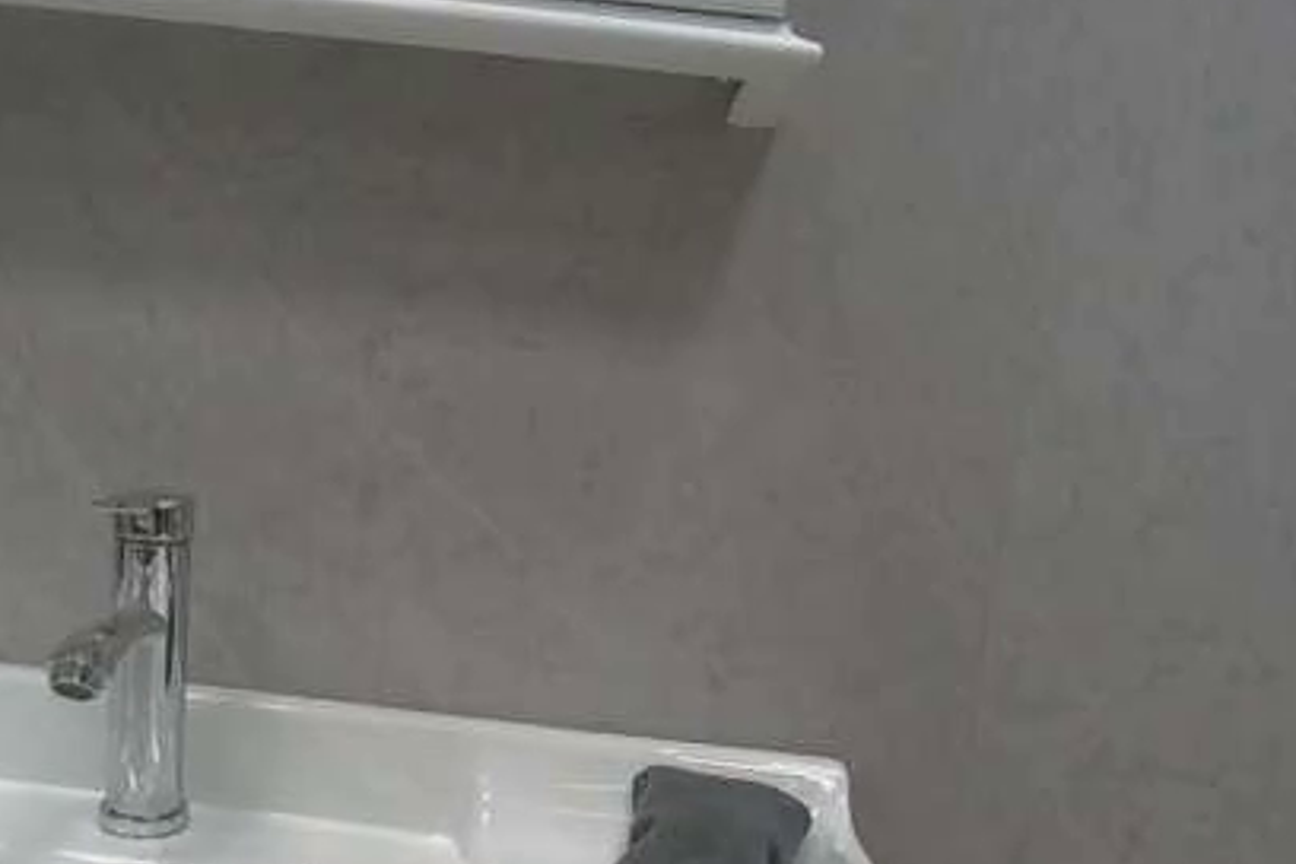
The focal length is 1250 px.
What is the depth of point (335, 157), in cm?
71.5
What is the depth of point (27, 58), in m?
0.712
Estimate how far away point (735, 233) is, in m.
0.715
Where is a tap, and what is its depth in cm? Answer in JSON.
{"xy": [150, 608], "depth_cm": 66.3}
